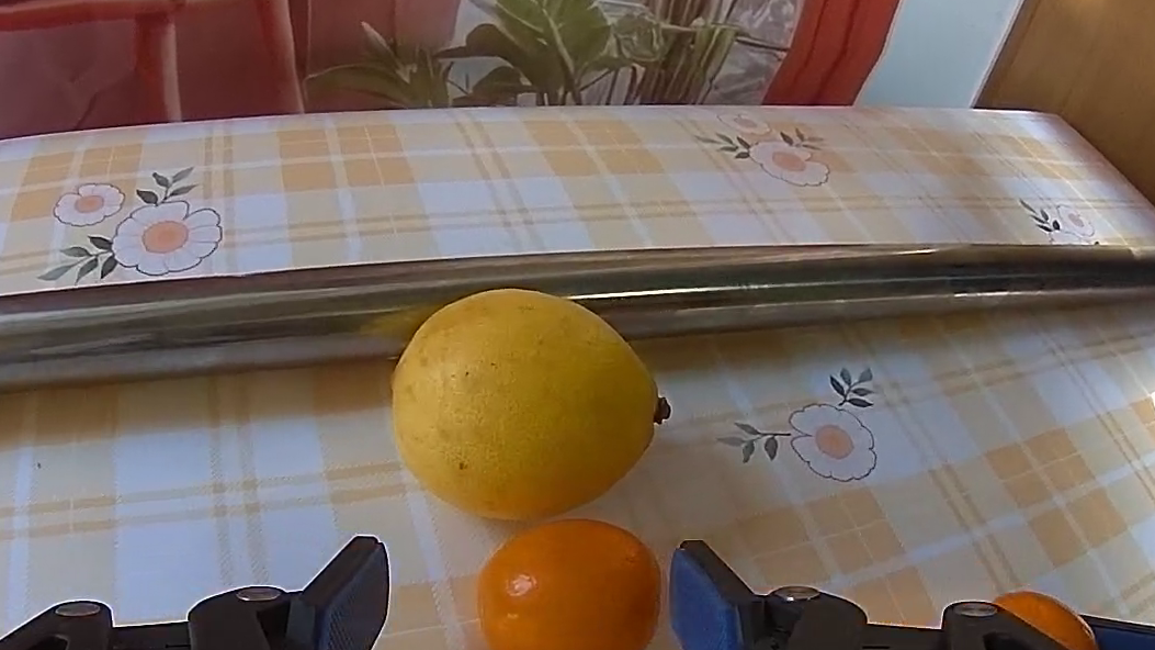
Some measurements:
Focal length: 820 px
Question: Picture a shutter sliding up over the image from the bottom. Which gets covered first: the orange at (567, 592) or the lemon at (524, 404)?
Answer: the orange

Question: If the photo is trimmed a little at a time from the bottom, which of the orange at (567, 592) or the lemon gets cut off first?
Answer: the orange

